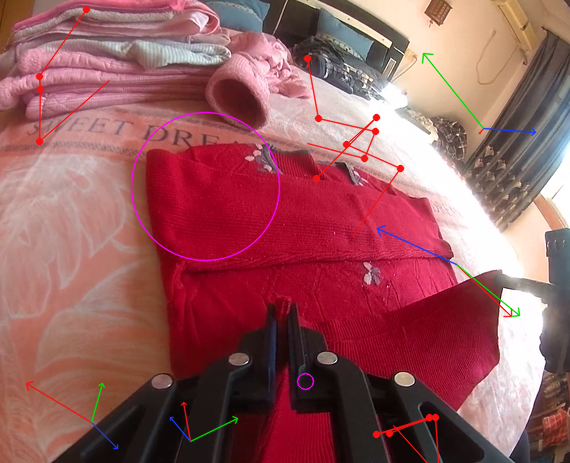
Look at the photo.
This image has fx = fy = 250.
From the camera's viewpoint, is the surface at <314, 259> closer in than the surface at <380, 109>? yes
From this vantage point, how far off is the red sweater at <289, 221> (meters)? 0.262 meters
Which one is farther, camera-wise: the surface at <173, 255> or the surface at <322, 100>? the surface at <322, 100>
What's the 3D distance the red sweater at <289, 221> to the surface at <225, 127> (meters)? 0.210 meters
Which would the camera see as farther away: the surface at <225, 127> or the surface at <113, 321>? the surface at <225, 127>
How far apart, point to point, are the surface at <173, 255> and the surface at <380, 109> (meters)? 1.290 meters
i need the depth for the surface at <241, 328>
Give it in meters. 0.173 meters
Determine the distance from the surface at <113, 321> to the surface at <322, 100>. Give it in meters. 0.826 meters
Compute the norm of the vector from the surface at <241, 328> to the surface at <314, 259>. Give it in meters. 0.104 meters
